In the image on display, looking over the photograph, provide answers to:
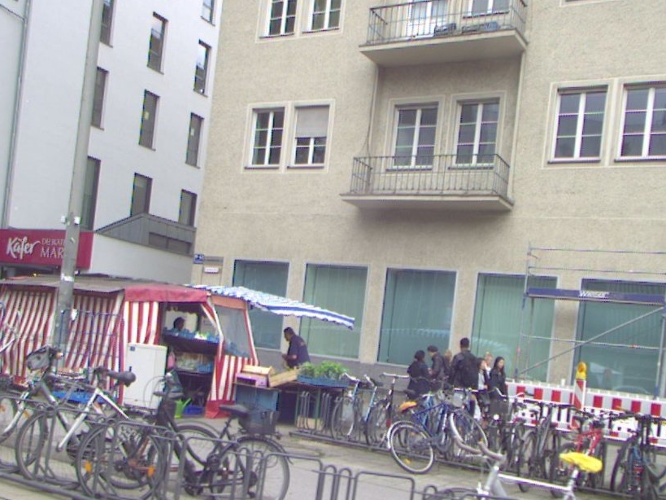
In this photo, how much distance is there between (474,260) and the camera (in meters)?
20.9

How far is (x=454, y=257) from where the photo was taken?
21205mm

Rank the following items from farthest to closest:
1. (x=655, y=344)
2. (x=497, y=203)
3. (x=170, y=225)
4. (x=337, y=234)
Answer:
1. (x=170, y=225)
2. (x=337, y=234)
3. (x=497, y=203)
4. (x=655, y=344)

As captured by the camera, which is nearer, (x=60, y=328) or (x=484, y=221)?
(x=60, y=328)

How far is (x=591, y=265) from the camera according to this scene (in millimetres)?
19452

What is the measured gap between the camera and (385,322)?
72.3 ft

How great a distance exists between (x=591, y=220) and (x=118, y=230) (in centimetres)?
1858

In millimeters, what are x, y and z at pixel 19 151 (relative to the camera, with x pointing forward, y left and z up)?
(30412, 11815, 3559)

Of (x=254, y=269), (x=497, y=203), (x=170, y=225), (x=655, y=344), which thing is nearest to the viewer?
(x=655, y=344)

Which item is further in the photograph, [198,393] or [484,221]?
[484,221]

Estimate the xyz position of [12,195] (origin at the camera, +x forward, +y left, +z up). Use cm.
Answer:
(3018, 1204, 193)

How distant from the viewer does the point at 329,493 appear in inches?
318

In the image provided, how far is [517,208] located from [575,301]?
269 centimetres

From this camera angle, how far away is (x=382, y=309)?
22.0 m

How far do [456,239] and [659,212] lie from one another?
491cm

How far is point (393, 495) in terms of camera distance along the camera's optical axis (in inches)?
326

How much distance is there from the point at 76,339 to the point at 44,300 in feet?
4.06

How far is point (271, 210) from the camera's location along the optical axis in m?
24.3

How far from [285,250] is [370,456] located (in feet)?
43.3

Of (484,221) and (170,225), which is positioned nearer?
(484,221)

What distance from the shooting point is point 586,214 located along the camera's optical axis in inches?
776

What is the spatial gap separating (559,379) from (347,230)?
713 centimetres

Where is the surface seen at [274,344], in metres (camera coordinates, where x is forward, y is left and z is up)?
(24.14, 1.77, -2.76)
